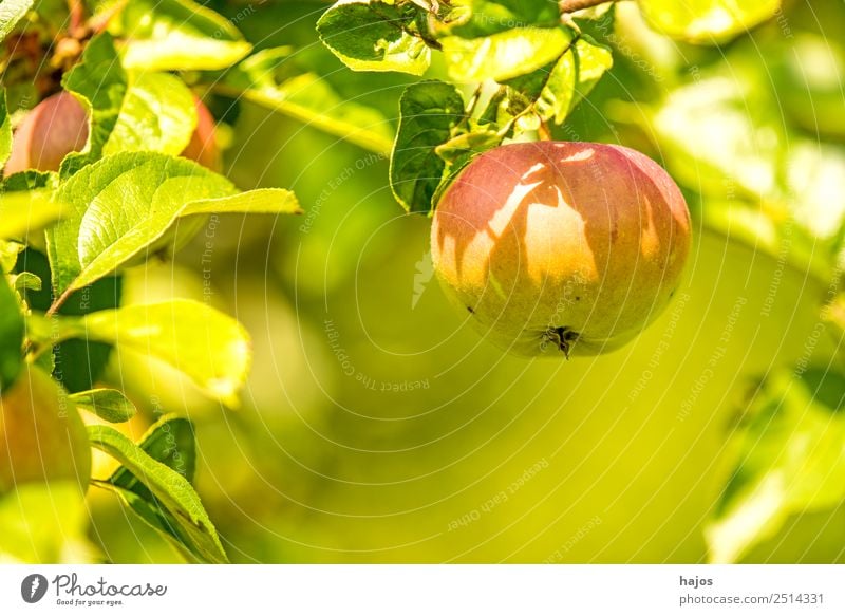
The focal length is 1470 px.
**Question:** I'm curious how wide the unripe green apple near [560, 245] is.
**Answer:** ~6.9 cm.

